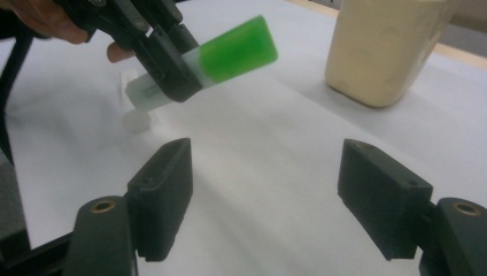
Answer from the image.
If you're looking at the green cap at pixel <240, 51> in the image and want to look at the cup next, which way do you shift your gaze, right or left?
Right
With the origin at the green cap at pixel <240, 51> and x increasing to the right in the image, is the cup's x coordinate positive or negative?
Positive
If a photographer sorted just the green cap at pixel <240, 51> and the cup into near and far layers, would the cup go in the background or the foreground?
The background
